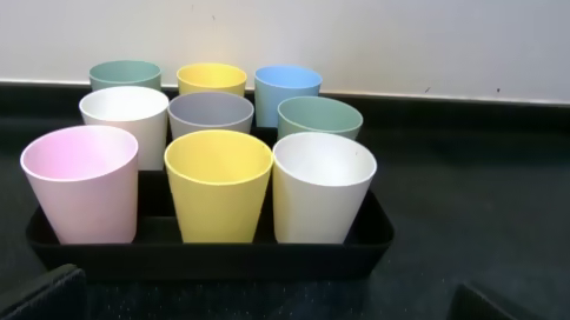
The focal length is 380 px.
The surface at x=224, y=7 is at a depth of 43.1 centimetres.
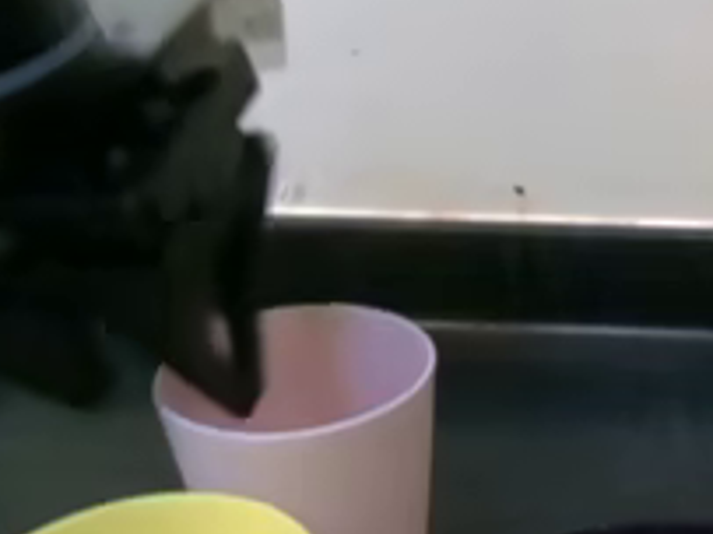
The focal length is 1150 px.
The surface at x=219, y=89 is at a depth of 29.0 centimetres.
